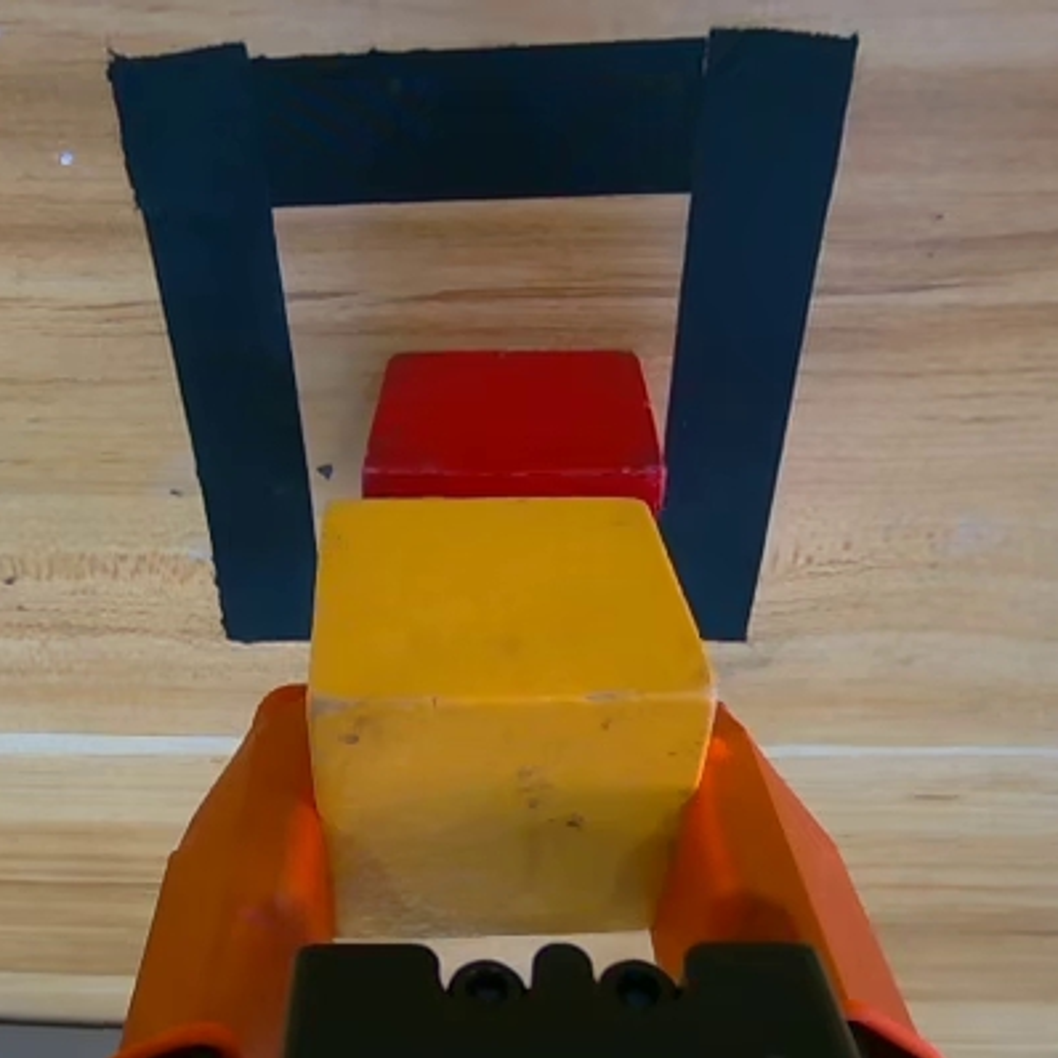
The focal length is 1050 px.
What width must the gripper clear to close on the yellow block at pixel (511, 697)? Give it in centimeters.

4.1 cm wide.

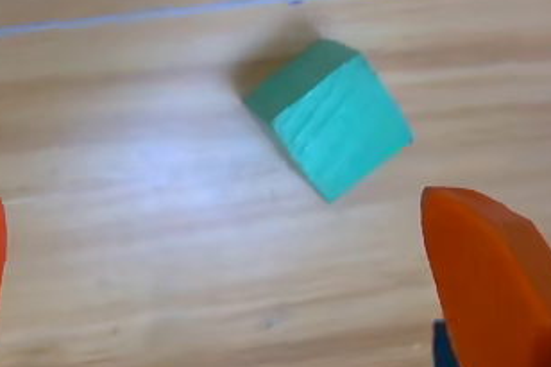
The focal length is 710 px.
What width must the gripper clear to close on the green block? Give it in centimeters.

4.1 cm wide.

